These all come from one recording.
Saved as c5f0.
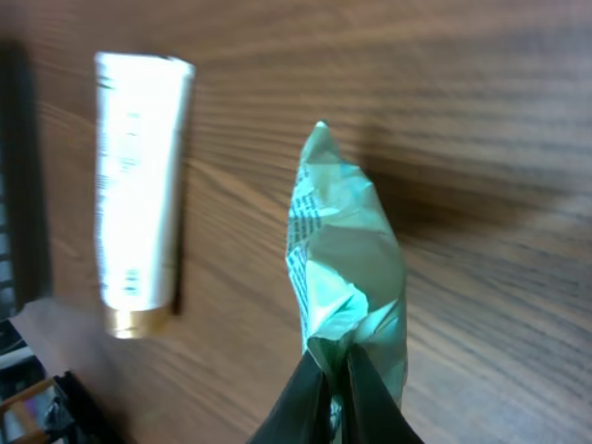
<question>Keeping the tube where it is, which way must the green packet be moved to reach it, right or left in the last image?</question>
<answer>Left.</answer>
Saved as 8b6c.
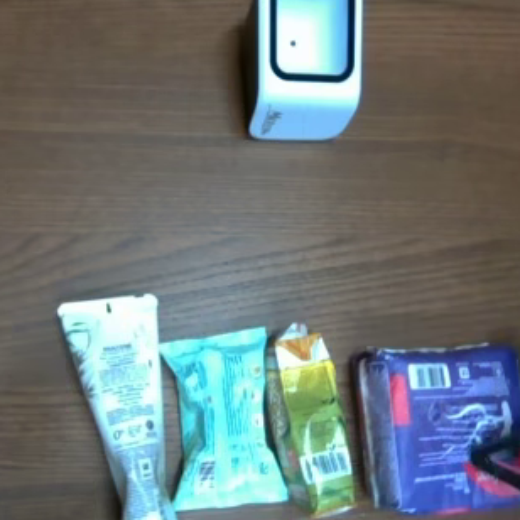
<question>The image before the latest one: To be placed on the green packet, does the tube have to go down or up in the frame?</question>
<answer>Down.</answer>
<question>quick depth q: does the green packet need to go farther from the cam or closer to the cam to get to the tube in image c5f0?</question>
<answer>Farther.</answer>
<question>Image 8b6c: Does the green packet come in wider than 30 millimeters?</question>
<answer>Yes.</answer>
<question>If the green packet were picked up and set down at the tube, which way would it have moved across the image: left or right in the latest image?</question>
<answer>Left.</answer>
